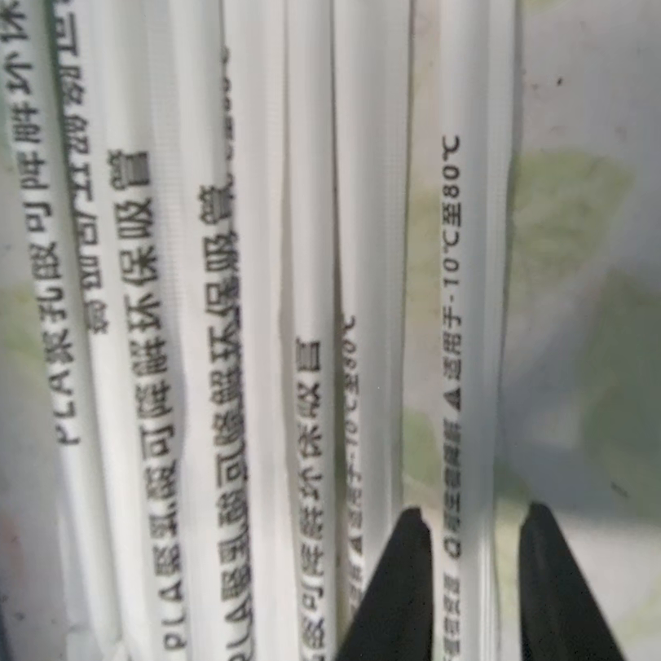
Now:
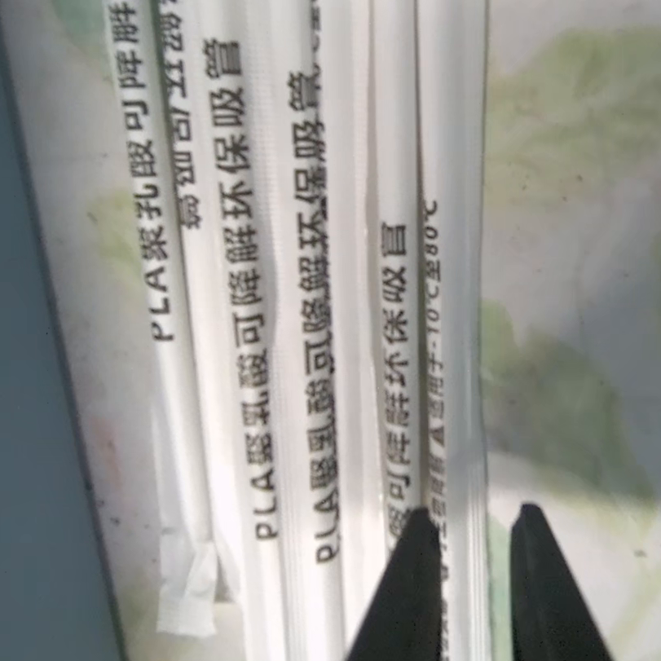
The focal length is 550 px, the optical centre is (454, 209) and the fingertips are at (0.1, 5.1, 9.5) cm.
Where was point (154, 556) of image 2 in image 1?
[61, 652]
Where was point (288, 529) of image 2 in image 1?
[198, 638]
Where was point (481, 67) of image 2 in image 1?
[403, 182]
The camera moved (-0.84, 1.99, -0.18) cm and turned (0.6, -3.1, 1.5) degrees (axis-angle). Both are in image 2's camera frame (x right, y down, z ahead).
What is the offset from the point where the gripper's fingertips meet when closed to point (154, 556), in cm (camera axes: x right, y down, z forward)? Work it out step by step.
In image 1: (61, 652)
Lens distortion: small
With the camera's turn undone = (61, 652) rotated by (-0.6, 3.1, -1.5) degrees = (113, 655)
Disparity in y = 655 - 556 = 99 px
Pixels from centre = 655 - 209 = 446 px
Depth = (focal length × move down - pixels from centre × move ahead) / disparity = (550 × 1.99 - 446 × (-0.18)) / 99 = (1094.5 - (-80.28)) / 99 = 1174.78 / 99 = 11.9 cm
Right of the camera ≈ -6.6 cm
Down from the camera ≈ 7.0 cm
Offset = (right, down, depth) - fingertips = (-6.6, 7.0, 11.9) - (0.1, 5.1, 9.5) = (-6.7, 1.9, 2.4) cm
Would the fingertips close on that exact spot? no
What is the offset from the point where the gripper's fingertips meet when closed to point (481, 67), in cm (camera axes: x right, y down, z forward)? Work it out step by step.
In image 1: (403, 182)
Lens distortion: small
With the camera's turn undone = (403, 182) rotated by (-0.6, 3.1, -1.5) degrees = (432, 189)
Disparity in y = 189 - 67 = 122 px
Pixels from centre = 189 - 209 = -20 px
Depth = (focal length × move down - pixels from centre × move ahead) / disparity = (550 × 1.99 - (-20) × (-0.18)) / 122 = (1094.5 - 3.6) / 122 = 1090.9 / 122 = 8.9 cm
Right of the camera = (x - centre x) × depth / focal length = (481 - 454) × 8.9 / 550 = 0.4 cm
Down from the camera = (y - centre y) × depth / focal length = (67 - 209) × 8.9 / 550 = -2.3 cm
Offset = (right, down, depth) - fingertips = (0.4, -2.3, 8.9) - (0.1, 5.1, 9.5) = (0.3, -7.4, -0.6) cm
Would the fingertips close on that exact spot? no
